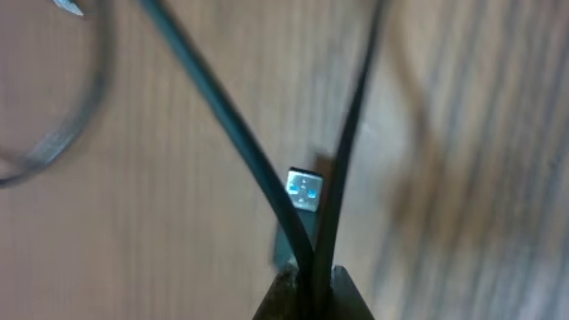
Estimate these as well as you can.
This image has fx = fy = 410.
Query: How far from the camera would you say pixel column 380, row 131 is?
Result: 138mm
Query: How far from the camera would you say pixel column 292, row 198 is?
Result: 156mm
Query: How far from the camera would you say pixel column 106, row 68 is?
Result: 189mm
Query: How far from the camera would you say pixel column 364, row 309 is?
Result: 72mm
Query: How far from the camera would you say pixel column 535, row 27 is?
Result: 111mm
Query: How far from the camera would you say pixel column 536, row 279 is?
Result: 123mm
